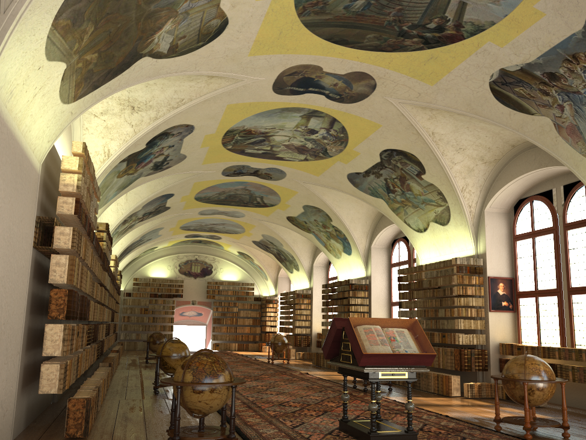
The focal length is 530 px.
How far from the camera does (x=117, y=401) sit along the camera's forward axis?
12306mm

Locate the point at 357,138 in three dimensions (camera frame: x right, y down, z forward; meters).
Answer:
(1.89, -2.38, 15.62)

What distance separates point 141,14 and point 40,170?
9.28 ft

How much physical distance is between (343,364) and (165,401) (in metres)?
5.55

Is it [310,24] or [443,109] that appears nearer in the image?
[310,24]

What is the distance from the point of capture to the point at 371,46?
1103cm

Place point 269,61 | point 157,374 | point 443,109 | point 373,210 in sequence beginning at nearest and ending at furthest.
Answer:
point 269,61 → point 443,109 → point 157,374 → point 373,210

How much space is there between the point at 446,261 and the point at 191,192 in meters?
11.2

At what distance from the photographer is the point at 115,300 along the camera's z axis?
28712 millimetres

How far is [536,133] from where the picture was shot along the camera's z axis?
11771 millimetres

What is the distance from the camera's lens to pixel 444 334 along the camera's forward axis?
15373mm

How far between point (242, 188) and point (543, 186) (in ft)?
39.6

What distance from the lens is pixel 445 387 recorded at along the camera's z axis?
1447 centimetres

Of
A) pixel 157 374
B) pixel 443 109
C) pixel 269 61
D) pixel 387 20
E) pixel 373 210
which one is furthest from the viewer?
pixel 373 210

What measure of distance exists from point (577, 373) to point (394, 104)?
7.60 metres

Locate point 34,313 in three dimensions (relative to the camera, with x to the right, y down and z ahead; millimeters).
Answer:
(-4430, 1610, 9102)

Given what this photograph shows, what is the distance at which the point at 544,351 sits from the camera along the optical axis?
1319 centimetres

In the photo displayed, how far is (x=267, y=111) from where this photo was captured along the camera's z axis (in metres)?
14.3

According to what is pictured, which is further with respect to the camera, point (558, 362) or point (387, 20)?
point (558, 362)

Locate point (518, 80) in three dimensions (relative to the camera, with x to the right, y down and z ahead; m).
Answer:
(4.55, -2.82, 10.85)

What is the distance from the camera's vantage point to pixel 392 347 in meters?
8.24

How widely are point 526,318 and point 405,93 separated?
721 cm

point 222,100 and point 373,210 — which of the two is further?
point 373,210
